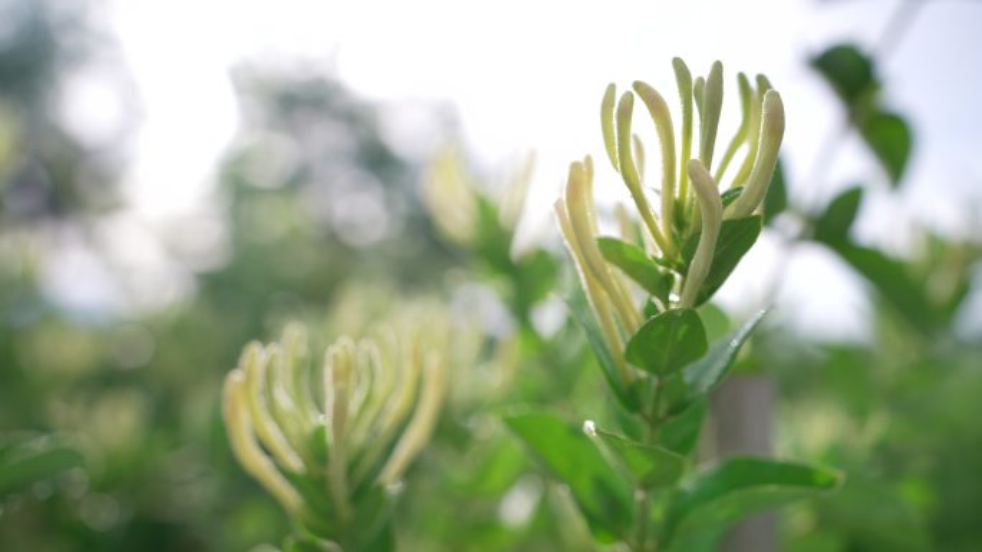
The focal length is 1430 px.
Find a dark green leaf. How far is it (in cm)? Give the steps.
Location: (741, 492)
Edges: (666, 514), (836, 472)
Span in the image = sqrt((836 - 666)^2 + (514 - 472)^2) = 175 px
True span: about 4.2 cm
Depth = focal length * true span / span in the image = 1430 * 4.2 / 175 = 34.3 cm
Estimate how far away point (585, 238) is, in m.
0.301
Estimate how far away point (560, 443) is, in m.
0.358
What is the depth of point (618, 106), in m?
0.291
